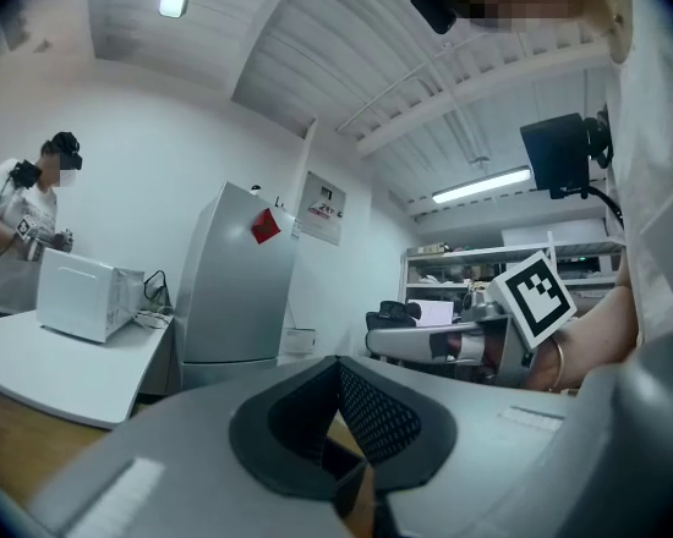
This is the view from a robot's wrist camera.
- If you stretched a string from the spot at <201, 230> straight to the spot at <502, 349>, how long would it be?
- 1.13 meters.
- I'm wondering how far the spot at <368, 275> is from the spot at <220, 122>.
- 2.29 meters.
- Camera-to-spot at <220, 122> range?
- 1.24 meters.
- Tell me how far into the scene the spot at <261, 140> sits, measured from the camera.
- 1.49 meters.
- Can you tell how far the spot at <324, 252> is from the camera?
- 1.65 meters.
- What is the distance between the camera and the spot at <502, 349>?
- 0.11 meters.
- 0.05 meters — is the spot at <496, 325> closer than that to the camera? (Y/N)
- N.
